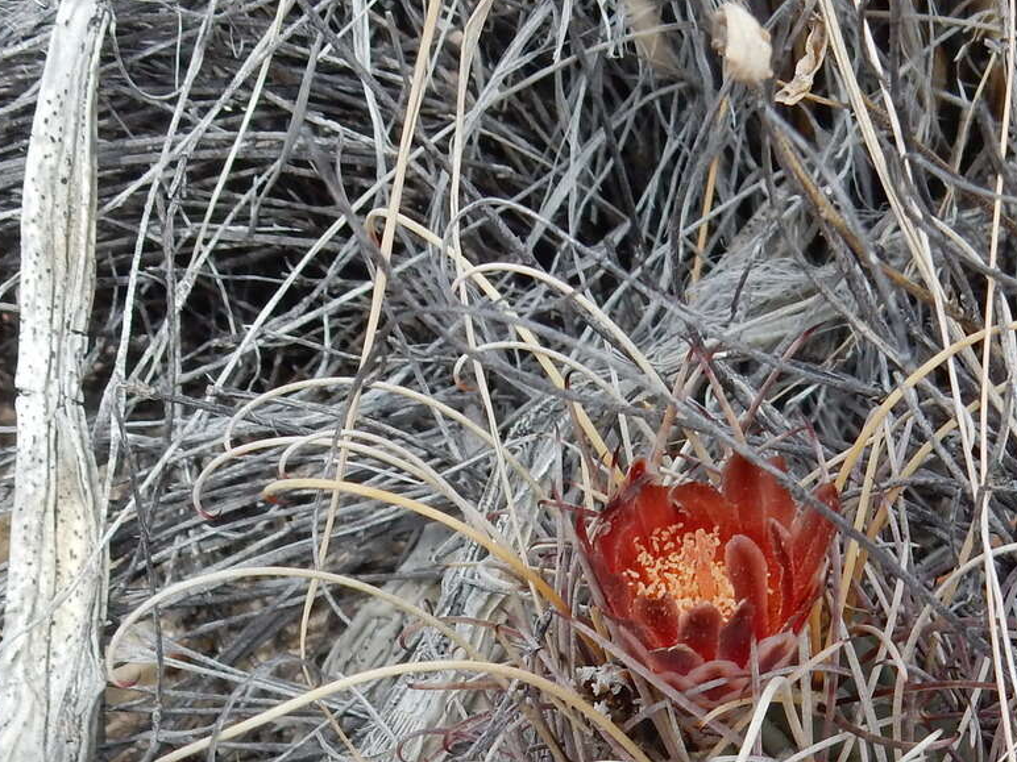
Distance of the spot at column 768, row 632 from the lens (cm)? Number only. 27.4
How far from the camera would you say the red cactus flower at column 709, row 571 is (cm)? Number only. 27.4
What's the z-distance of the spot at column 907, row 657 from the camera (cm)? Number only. 27.9
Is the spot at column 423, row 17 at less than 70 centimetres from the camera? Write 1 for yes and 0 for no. 1
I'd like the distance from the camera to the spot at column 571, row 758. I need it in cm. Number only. 29.0
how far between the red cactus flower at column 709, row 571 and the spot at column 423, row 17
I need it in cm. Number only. 14.3
